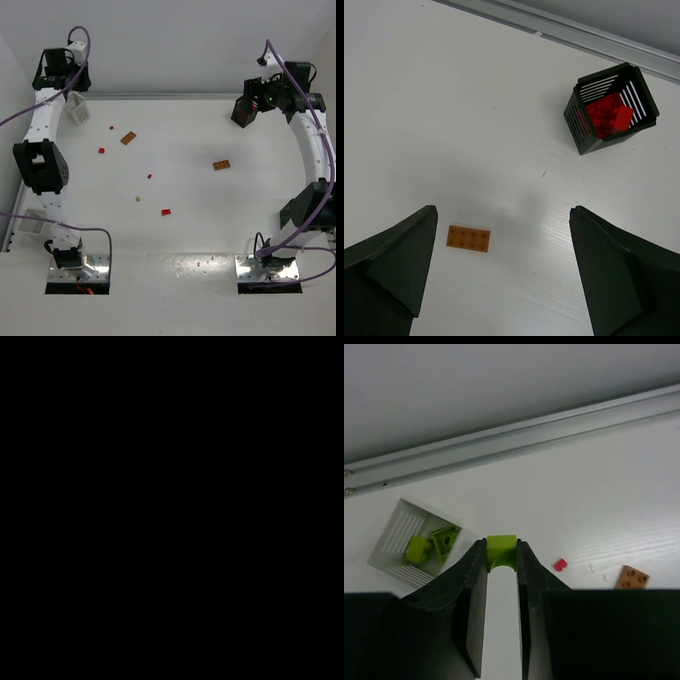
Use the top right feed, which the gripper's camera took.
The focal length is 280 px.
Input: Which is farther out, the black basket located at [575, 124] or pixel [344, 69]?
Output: pixel [344, 69]
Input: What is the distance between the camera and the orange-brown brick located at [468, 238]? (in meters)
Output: around 0.416m
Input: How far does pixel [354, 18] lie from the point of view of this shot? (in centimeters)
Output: around 48.6cm
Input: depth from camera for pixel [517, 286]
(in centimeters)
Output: around 40.9cm
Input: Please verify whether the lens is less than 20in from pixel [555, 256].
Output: yes
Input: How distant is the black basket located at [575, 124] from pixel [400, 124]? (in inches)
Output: around 11.1in
